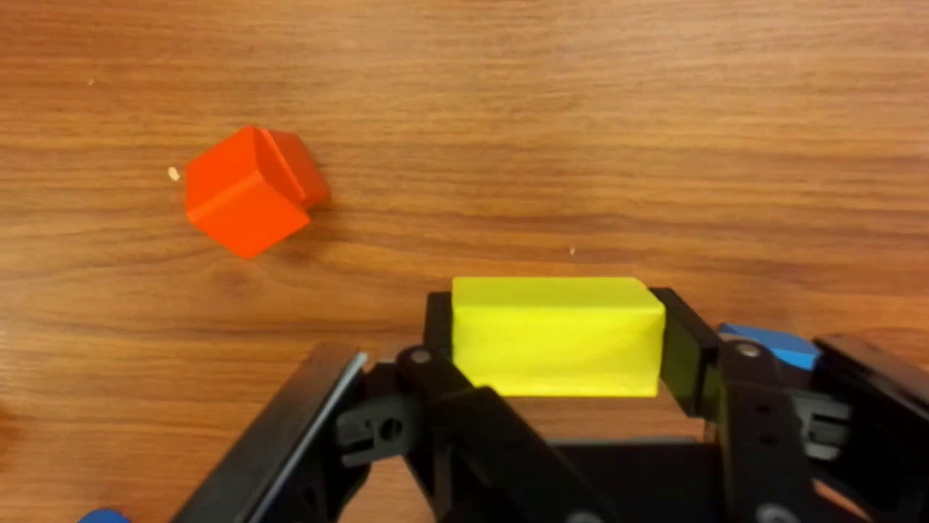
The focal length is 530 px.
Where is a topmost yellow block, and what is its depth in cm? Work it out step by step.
Location: (559, 353)
Endpoints: (558, 278), (558, 397)
Apparent size = 397 − 278 = 119 px
Actual size ≈ 3.8 cm
Depth = focal length × actual size ÷ apparent size = 530 × 3.8 ÷ 119 = 16.9 cm
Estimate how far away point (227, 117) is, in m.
0.22
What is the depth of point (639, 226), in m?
0.21
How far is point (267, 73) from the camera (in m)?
0.22
